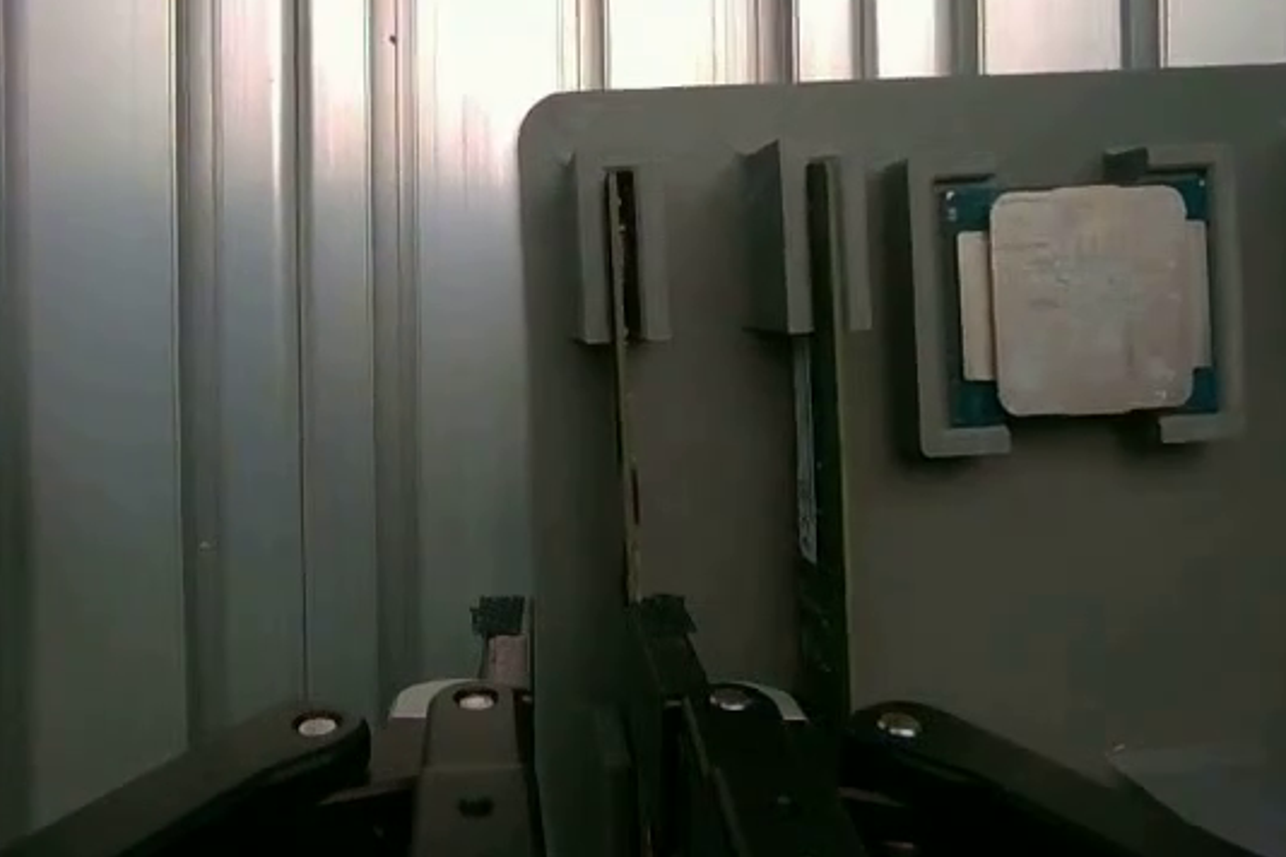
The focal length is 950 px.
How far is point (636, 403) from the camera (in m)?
0.190
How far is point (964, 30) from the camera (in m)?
0.201
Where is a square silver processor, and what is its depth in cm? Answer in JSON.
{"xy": [1092, 261], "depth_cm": 17.8}
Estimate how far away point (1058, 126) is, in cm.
19.3
